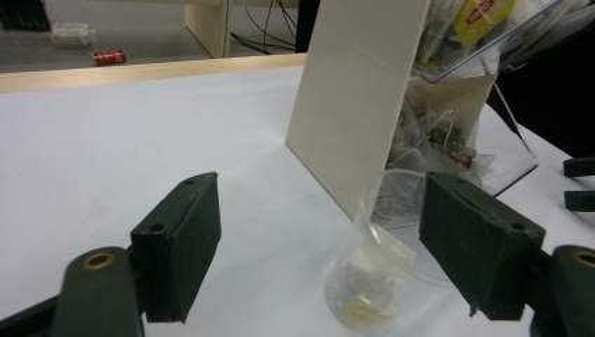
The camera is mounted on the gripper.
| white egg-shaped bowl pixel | not in this picture |
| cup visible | yes |
